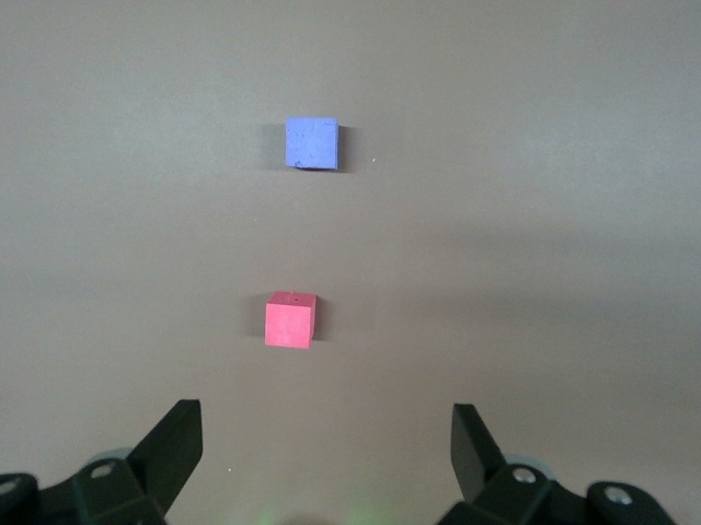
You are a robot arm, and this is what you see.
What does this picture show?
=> A blue cube and a pink cube sit on a plain grey surface, with two black gripper fingers at the bottom edge.
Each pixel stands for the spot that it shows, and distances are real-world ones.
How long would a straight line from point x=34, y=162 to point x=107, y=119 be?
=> 12.2 centimetres
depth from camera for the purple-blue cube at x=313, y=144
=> 51.8 centimetres
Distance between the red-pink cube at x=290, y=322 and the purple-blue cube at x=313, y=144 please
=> 23.1 centimetres
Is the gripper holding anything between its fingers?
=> No, it's empty.
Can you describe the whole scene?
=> Two small cubes, one blue and one pink, rest on a smooth grey surface, with the blue one farther up the picture. The black fingers of a gripper reach in from the bottom left and bottom right corners. Soft shadows fall on both sides of each cube.
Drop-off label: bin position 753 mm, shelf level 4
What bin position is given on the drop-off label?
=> 753 mm
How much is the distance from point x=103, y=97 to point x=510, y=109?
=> 54.5 centimetres
